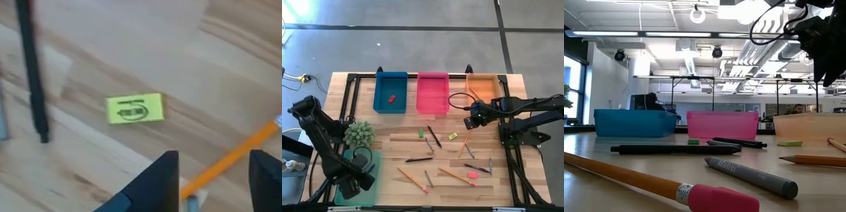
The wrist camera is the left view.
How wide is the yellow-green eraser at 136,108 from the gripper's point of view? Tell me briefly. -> About 0.020 metres, judging by the image.
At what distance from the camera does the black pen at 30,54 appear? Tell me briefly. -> That's 0.265 metres.
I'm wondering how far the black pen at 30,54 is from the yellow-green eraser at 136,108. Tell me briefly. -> Close to 0.104 metres.
